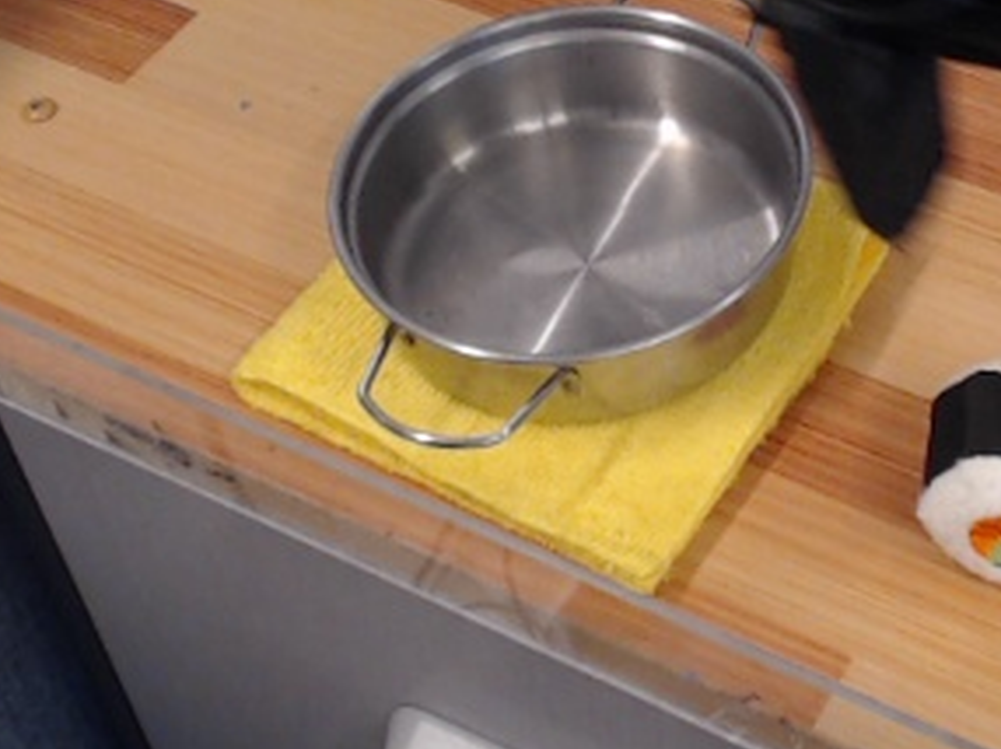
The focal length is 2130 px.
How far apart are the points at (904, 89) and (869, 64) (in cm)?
1.7
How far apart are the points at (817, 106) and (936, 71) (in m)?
0.03
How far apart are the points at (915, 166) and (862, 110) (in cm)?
2.9
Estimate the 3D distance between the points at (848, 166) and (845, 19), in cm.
3.0
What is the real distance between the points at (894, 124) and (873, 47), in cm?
2.3
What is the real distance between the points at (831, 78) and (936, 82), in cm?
3.4
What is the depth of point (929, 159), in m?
0.37
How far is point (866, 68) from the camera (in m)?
0.34
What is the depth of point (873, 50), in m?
0.33
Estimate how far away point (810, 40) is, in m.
0.33
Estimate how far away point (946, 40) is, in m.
0.33
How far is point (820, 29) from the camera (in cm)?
33.0
